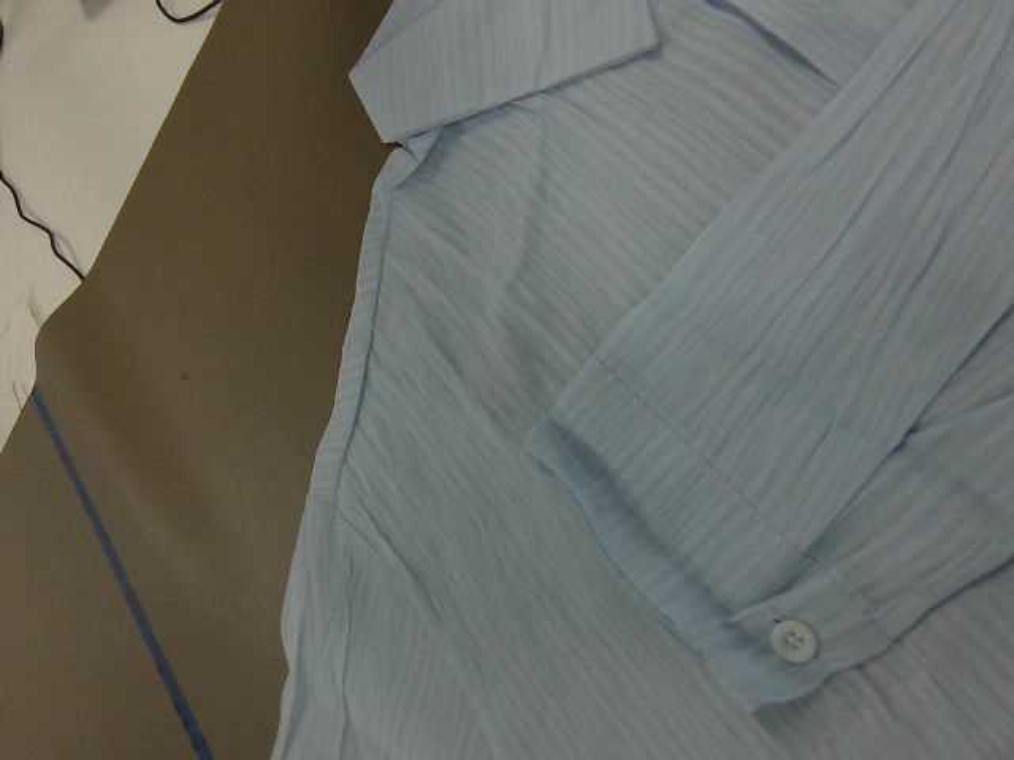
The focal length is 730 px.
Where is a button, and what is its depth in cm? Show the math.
Position in the image: (794, 640)
Edges: (770, 641), (816, 641)
Apparent size = 816 − 770 = 46 px
True size ≈ 1.3 cm
Depth = focal length × true size / apparent size = 730 × 1.3 / 46 = 20.6 cm
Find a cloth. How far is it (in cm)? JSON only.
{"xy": [628, 277], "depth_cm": 24.8}
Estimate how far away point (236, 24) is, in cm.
36.9
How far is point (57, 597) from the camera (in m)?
0.45
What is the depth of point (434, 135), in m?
0.29
